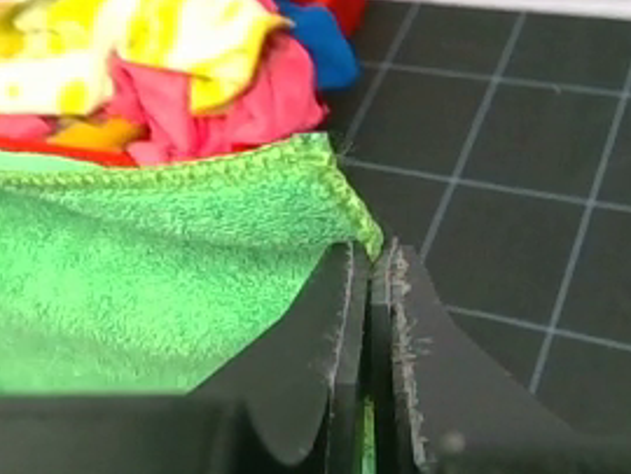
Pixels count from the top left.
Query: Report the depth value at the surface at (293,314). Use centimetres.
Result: 11 centimetres
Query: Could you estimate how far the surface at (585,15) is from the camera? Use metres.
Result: 0.77 metres
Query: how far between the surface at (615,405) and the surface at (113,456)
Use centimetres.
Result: 59 centimetres
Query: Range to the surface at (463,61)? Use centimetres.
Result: 78 centimetres
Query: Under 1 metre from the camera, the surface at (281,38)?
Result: yes
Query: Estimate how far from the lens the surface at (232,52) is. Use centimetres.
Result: 69 centimetres
